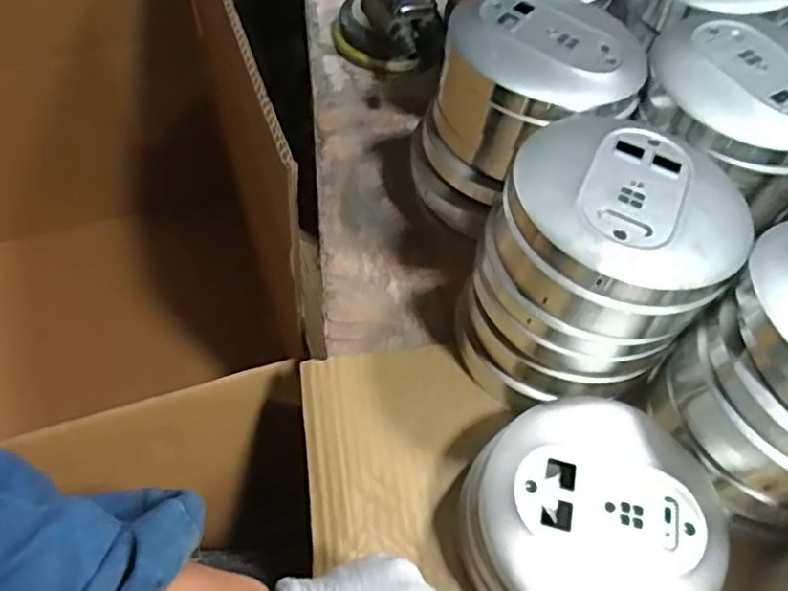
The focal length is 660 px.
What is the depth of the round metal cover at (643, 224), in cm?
38.1
